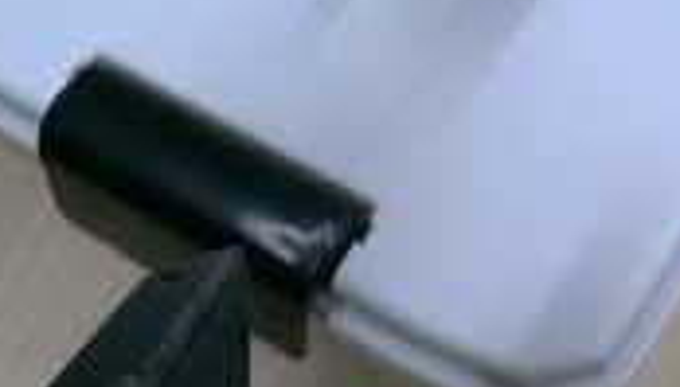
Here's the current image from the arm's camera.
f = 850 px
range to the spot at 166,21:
190 millimetres
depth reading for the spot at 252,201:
161 millimetres
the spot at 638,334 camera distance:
149 millimetres
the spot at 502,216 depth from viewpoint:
158 millimetres
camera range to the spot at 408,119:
170 millimetres
